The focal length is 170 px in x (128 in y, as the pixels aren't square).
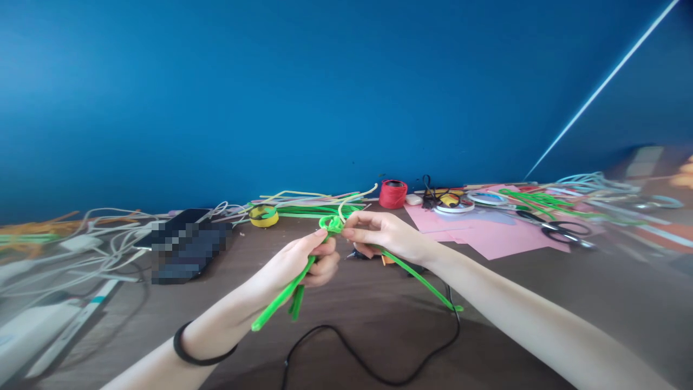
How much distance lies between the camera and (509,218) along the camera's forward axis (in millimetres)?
412

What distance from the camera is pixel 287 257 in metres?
0.170

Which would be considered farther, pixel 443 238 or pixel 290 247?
pixel 443 238

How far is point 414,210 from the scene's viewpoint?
465mm

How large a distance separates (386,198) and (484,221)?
0.766 feet

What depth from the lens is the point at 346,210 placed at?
18.00 inches

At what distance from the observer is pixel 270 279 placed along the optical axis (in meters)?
0.160

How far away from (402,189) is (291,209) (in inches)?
11.84

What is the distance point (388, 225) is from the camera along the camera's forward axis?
20.3 centimetres

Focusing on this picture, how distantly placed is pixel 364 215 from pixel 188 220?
0.449 meters

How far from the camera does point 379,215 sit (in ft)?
0.696

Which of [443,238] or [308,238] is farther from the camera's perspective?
[443,238]

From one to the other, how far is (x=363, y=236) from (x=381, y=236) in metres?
0.020

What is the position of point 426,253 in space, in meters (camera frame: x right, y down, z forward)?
(0.090, 0.079, 0.181)

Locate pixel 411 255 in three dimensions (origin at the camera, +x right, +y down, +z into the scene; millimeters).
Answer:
(75, 83, 183)

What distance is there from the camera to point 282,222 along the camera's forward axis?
0.437m

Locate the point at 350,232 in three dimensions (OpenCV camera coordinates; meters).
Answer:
(0.012, 0.054, 0.196)

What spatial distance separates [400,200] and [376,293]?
0.280 metres

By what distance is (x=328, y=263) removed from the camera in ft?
0.590

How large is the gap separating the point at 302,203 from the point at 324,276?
0.319 meters
